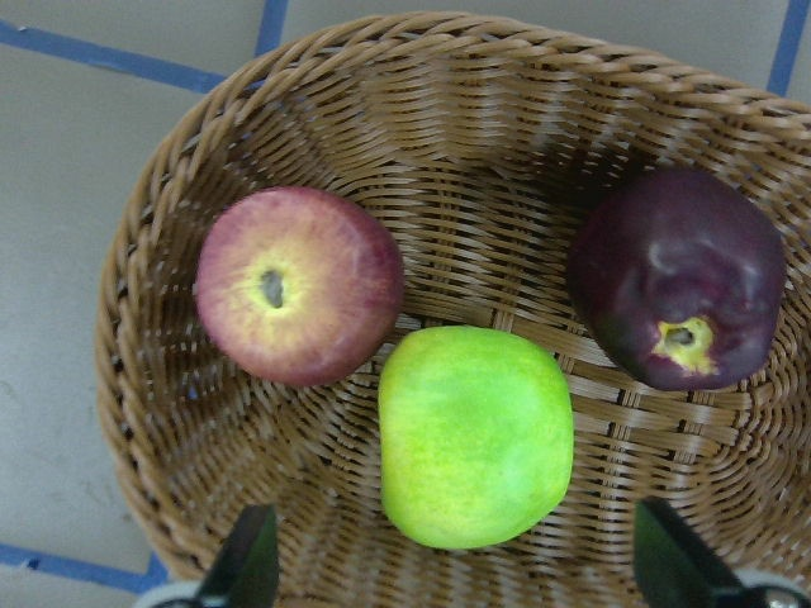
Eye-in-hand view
> What's the horizontal offset of the apple at (299, 297) from the tool tip in this view?
(A) 5cm to the right
(B) 5cm to the left
B
